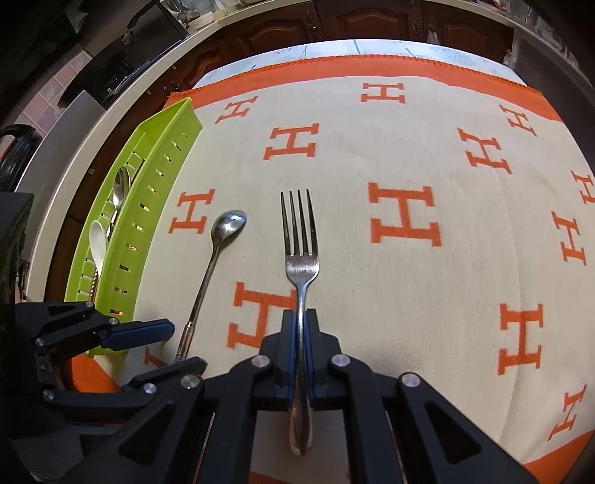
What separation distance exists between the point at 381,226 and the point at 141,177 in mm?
210

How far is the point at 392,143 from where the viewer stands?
15.4cm

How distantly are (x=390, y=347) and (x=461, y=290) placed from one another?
55 millimetres

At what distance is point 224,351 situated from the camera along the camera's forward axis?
0.444 feet

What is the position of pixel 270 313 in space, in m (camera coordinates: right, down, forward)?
(-0.017, 0.035, 0.136)

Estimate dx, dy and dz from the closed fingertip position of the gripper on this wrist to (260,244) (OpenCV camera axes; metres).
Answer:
(-0.027, -0.045, 0.026)

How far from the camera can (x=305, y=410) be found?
10.2 cm

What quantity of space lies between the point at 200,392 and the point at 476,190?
198mm

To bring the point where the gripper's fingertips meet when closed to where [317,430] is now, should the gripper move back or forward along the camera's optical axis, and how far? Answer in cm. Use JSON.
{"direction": "back", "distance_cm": 2.6}

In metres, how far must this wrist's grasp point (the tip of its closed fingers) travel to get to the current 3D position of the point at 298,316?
0.006

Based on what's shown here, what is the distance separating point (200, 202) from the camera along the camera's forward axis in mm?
188

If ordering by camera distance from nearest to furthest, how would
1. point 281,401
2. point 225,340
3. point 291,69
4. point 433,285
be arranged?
point 281,401, point 433,285, point 225,340, point 291,69

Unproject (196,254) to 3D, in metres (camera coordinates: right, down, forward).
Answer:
(-0.081, -0.002, 0.169)

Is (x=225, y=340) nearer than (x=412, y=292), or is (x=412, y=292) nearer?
(x=412, y=292)

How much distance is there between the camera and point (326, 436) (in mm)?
101

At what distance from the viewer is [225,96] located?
0.258 m

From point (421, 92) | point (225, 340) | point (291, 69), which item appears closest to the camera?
point (225, 340)

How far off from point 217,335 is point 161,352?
0.061 m

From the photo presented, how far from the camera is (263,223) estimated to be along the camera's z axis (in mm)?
160

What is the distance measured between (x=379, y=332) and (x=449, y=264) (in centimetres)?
5.9

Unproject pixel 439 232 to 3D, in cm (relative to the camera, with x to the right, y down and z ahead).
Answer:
(8.9, -1.5, 12.3)

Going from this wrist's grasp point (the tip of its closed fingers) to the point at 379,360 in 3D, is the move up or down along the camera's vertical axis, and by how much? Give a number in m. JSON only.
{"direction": "down", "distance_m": 0.021}

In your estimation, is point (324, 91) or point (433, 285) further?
point (324, 91)

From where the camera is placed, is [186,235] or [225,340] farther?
[186,235]

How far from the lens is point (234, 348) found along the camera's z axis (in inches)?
5.30

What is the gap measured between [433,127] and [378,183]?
8.8cm

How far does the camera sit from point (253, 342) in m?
0.133
